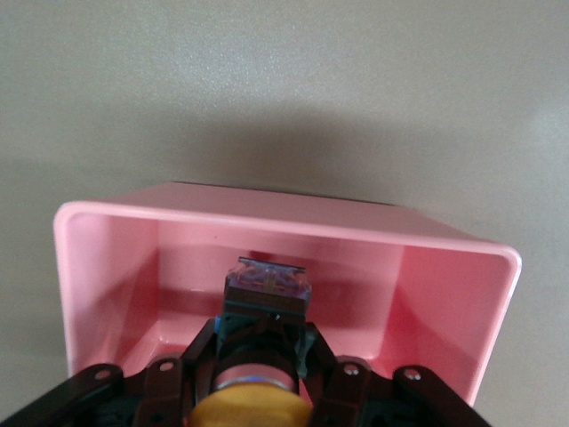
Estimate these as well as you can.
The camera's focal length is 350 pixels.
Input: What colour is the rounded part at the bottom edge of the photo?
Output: It is yellow.
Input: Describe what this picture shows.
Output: A mostly black gripper reaches over an open pink box that sits on a plain greyish surface.
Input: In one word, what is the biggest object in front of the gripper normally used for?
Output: Storage
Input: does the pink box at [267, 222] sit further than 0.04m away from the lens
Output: Yes.
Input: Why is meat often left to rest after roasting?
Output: Resting helps the meat keep its juices when it is cut.
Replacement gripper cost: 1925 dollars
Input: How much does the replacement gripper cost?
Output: The replacement gripper costs 1925 dollars.
